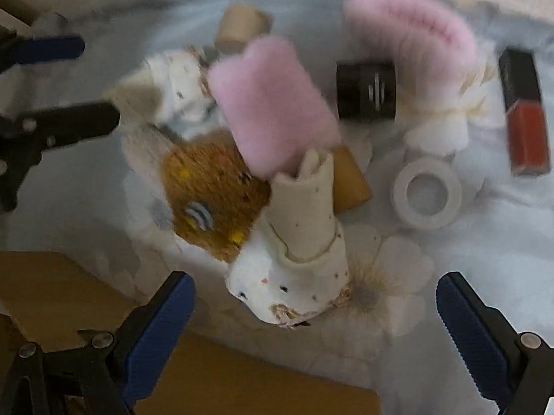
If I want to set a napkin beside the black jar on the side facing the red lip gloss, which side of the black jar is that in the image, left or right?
Right
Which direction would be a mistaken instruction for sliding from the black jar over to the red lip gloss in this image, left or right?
Left
